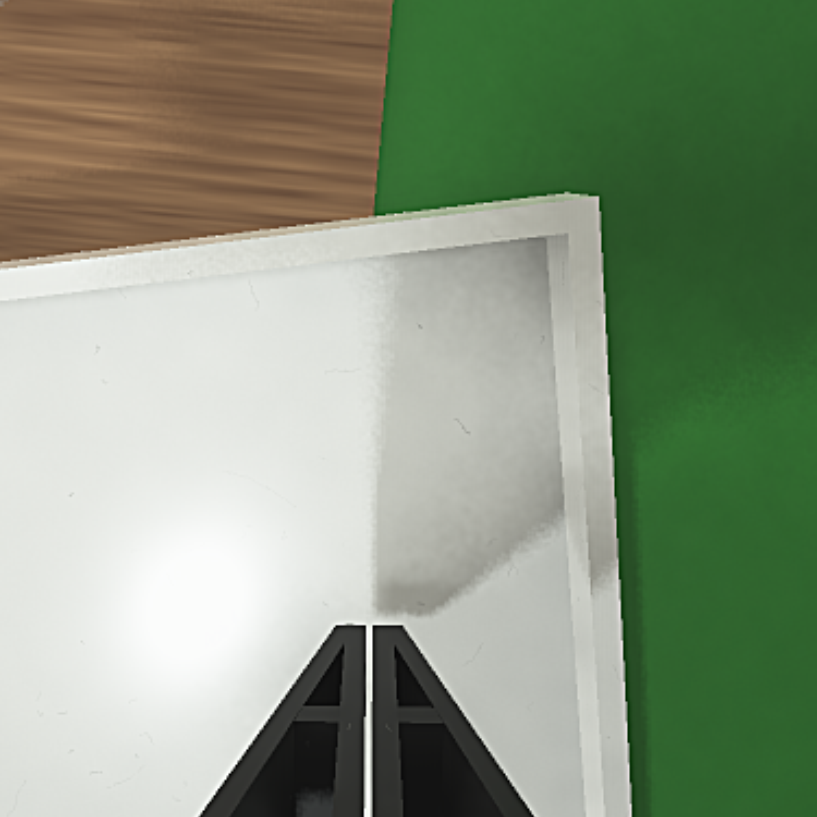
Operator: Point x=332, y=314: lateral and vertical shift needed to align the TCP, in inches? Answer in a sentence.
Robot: Translate 0.2 inches to the left and 2.0 inches up.
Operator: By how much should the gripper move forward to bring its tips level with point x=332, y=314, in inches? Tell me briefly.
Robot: Approx. 0.7 inches.
